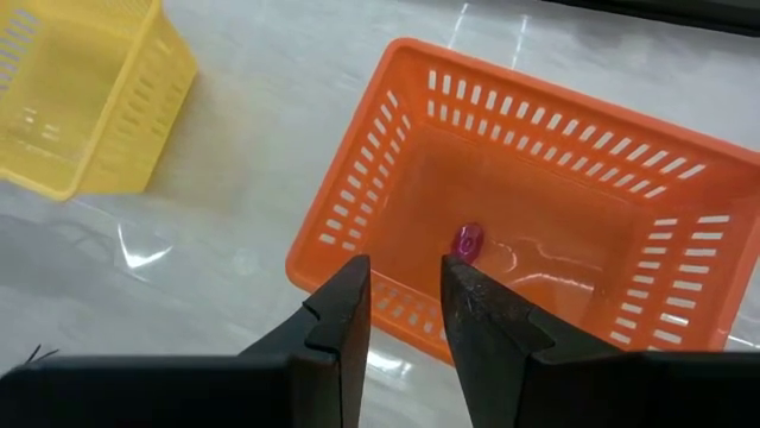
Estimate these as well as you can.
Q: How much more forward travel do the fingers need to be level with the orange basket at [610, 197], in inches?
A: Around 3.4 inches forward.
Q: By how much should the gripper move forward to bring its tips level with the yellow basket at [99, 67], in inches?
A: It's 6.8 inches.
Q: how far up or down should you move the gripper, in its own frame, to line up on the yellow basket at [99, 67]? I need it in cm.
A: It's 5.7 centimetres up in the gripper's frame.
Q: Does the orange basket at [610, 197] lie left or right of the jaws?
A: Right, as far as I can tell.
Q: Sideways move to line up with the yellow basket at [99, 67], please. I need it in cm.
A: From here, 19.4 centimetres left.
